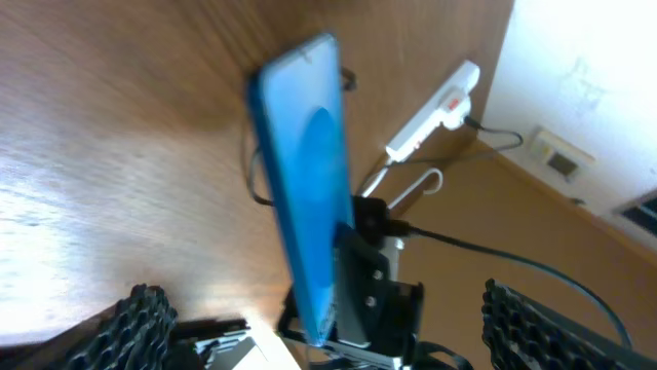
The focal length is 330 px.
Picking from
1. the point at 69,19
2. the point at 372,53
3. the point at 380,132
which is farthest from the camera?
the point at 380,132

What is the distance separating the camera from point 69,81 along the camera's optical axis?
0.194 meters

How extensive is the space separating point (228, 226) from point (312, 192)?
281 mm

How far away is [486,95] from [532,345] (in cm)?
81.7

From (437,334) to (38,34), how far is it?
0.933 meters

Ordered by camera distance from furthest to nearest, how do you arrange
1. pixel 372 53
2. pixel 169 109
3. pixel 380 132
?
pixel 380 132 → pixel 372 53 → pixel 169 109

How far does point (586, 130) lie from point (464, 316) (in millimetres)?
516

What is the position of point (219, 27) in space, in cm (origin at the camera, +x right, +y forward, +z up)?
(-7.8, 23.4, 11.2)

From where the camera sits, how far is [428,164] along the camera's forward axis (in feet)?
2.749

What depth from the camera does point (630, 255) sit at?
2.644 feet

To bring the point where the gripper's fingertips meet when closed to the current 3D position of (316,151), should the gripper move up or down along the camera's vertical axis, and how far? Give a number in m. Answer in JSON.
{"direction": "up", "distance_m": 0.050}

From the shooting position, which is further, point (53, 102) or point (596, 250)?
point (596, 250)

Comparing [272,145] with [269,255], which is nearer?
[272,145]

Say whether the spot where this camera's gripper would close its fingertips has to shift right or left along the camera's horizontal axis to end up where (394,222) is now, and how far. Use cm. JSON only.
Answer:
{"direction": "right", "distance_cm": 5.8}

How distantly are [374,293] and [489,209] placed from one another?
0.836 m

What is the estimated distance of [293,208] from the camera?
137 mm

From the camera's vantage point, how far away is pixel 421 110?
0.569 m

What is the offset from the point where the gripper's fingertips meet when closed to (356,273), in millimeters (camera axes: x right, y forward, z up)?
(18, 112, -21)

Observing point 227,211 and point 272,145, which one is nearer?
point 272,145

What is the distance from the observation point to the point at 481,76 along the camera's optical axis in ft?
2.224

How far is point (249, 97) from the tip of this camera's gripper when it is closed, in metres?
0.069

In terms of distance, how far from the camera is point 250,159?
0.353 meters

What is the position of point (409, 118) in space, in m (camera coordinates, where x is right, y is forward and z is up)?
(0.134, 0.562, 0.113)

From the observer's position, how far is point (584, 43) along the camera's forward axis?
0.506 m

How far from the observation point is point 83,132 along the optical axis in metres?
0.218

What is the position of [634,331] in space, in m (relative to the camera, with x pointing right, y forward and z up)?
(0.686, 0.742, -0.326)

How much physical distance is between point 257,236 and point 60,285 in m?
0.227
